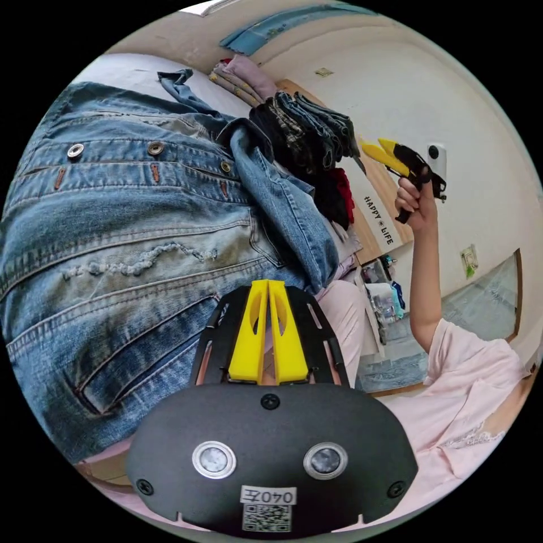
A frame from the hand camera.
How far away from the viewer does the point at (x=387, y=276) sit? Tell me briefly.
It's about 99 cm away.
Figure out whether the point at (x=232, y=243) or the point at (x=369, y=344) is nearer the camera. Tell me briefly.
The point at (x=232, y=243) is nearer.
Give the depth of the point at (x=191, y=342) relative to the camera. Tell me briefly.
I'd estimate 13 cm.
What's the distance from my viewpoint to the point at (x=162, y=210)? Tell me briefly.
The camera is 13 cm from the point at (x=162, y=210).
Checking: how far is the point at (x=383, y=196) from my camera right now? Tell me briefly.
Close to 93 cm.
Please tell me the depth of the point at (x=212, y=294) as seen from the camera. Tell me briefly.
Roughly 15 cm.
